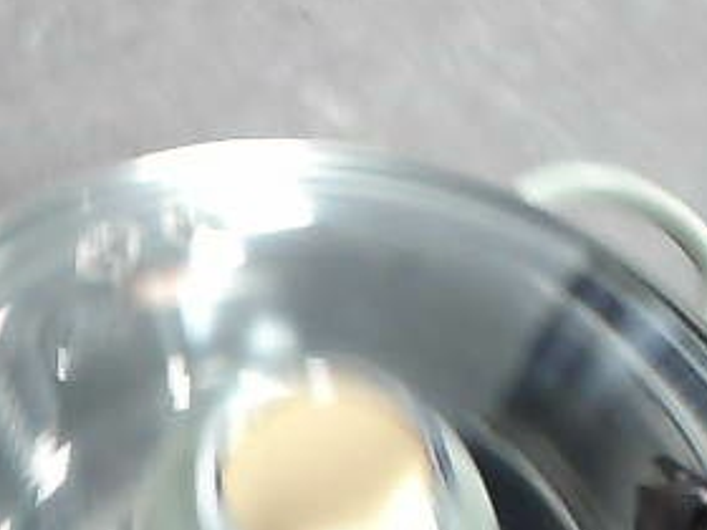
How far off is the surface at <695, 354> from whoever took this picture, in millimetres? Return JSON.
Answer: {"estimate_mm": 286}
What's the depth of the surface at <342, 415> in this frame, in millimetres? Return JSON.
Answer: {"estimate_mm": 209}
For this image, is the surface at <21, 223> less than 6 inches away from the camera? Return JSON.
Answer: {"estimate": false}
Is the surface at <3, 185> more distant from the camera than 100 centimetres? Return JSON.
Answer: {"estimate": false}
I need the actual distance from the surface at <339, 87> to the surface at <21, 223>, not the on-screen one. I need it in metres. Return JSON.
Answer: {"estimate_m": 0.239}
